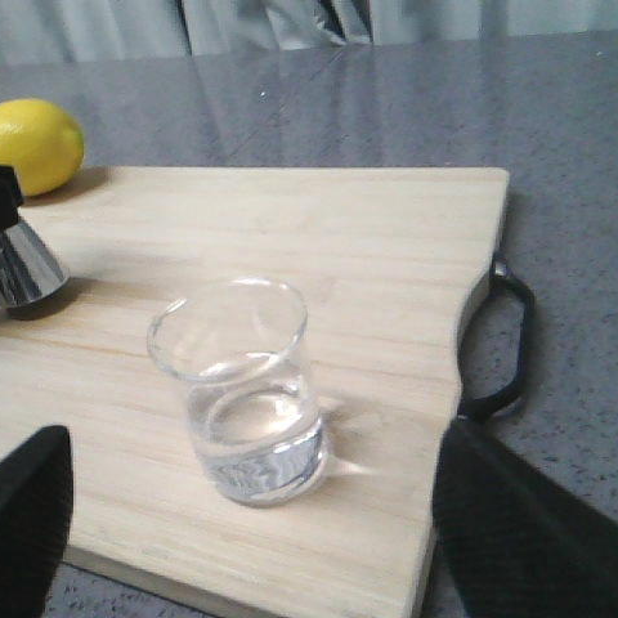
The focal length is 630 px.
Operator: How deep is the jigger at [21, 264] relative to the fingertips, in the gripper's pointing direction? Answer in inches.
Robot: 7.9 in ahead.
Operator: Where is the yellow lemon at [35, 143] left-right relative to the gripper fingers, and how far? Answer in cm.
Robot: 14.3 cm to the left, roughly.
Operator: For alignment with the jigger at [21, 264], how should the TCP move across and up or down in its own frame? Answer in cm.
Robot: The gripper should go 11.8 cm to the left and 2.5 cm down.
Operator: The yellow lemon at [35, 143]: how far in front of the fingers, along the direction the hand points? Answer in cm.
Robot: 32.0 cm or so.
